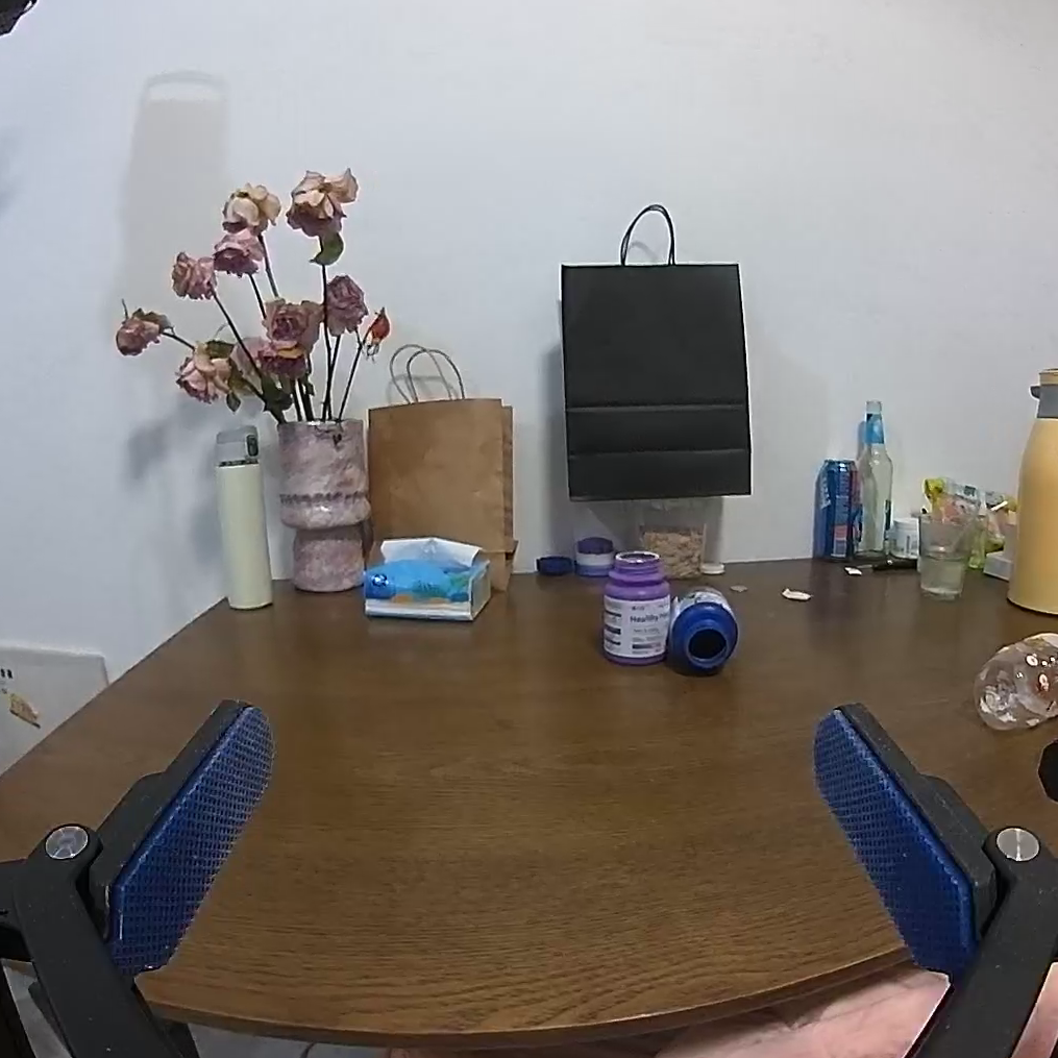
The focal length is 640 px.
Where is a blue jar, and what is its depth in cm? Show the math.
Position in the image: (704, 625)
Edge pixels: (695, 672), (713, 590)
Apparent size = sqrt((713 - 695)**2 + (672 - 590)**2) = 84 px
True size ~ 7.7 cm
Depth = focal length * true size / apparent size = 640 * 7.7 / 84 = 58.7 cm
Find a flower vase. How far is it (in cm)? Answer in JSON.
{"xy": [322, 502], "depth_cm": 82.7}
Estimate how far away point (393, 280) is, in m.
0.90
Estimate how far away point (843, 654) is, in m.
0.58
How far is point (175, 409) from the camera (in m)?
0.90
